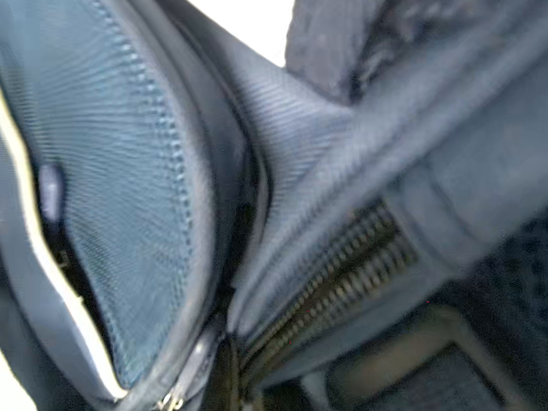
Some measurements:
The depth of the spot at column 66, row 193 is 12 cm.
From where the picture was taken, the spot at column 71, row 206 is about 12 cm away.
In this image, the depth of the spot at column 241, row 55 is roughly 7 cm.
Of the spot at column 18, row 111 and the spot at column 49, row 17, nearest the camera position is the spot at column 49, row 17.
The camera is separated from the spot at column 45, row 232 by 13 cm.
